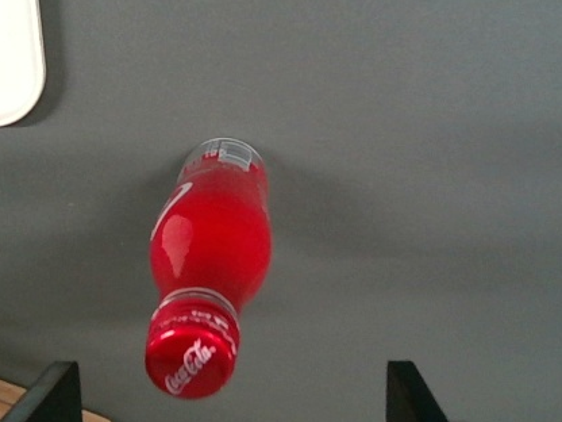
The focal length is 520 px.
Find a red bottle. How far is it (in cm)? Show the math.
Pixel: (210, 249)
Edges: (152, 266), (267, 270)
Apparent size = sqrt((267 - 152)^2 + (270 - 266)^2) = 115 px
Real size ≈ 4.5 cm
Depth = focal length * real size / apparent size = 520 * 4.5 / 115 = 20.3 cm
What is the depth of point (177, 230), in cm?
20.2
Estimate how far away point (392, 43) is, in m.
0.30
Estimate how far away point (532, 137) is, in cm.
31.7
